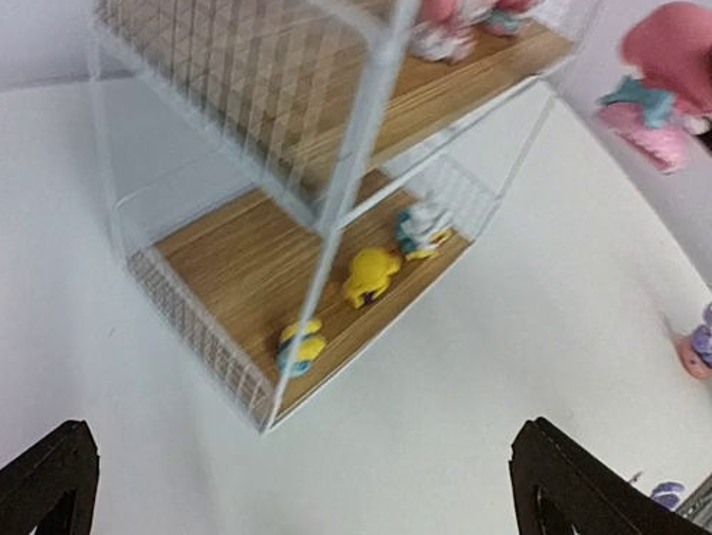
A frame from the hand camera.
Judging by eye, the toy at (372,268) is 39 cm from the camera.
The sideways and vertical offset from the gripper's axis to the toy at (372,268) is 5 cm to the right and 13 cm down.
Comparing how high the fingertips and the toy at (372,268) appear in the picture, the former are lower.
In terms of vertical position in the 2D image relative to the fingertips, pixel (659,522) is further down.
